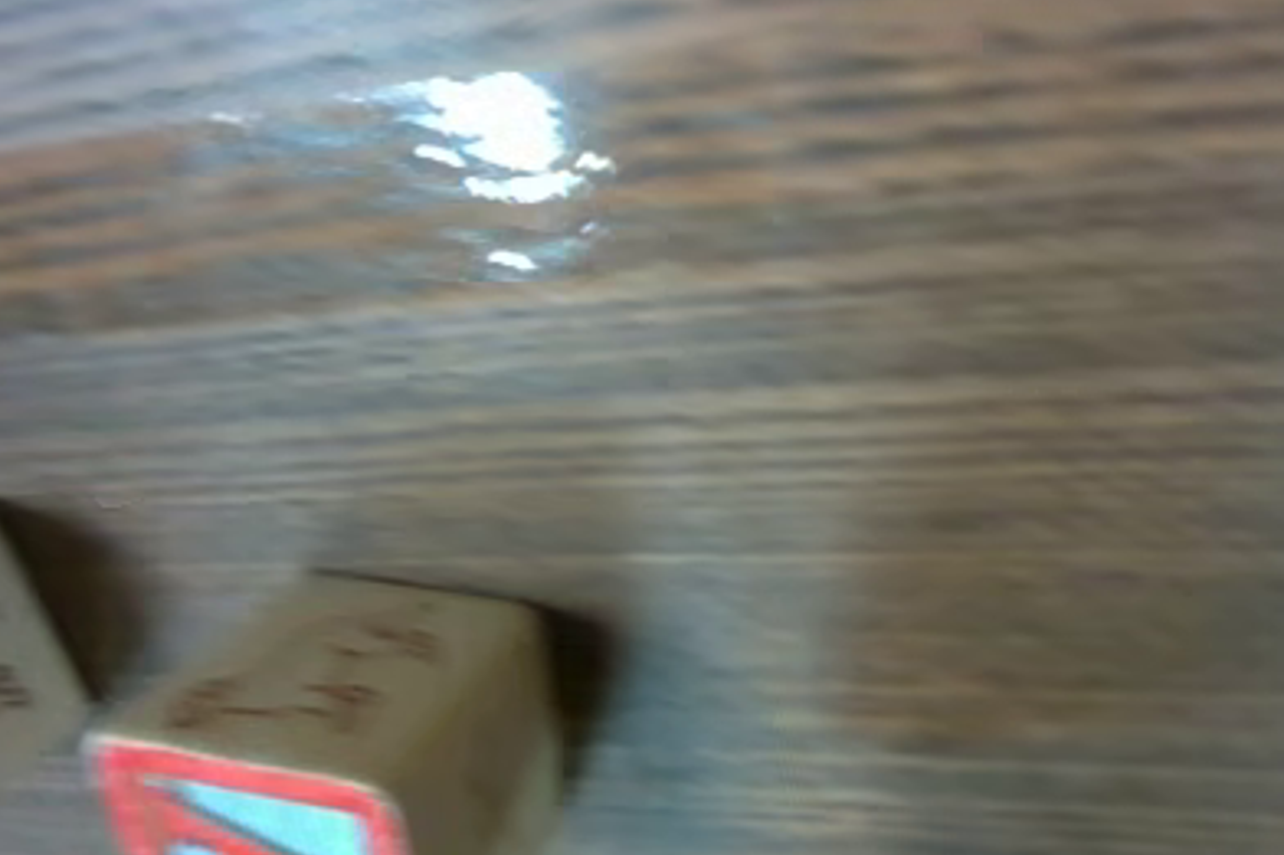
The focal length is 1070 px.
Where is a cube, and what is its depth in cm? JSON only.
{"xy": [325, 771], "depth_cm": 8.8}
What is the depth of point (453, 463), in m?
0.105
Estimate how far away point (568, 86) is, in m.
0.085
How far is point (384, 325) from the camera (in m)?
0.100
